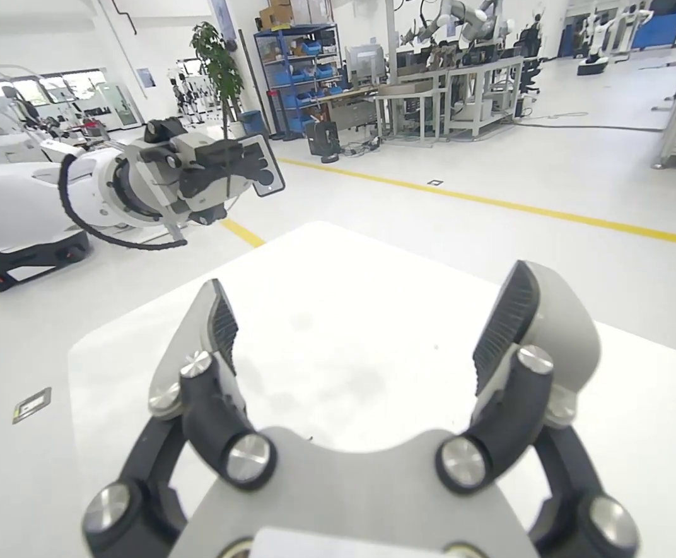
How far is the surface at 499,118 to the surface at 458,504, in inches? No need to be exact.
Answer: I'd say 193 in.
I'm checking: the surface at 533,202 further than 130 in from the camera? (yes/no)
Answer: No.
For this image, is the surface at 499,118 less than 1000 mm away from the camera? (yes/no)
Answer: No.
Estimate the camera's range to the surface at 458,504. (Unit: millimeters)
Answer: Maybe 52 mm.
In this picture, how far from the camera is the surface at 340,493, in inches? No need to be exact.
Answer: About 2 in.
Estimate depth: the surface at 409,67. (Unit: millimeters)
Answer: Approximately 3566 mm.
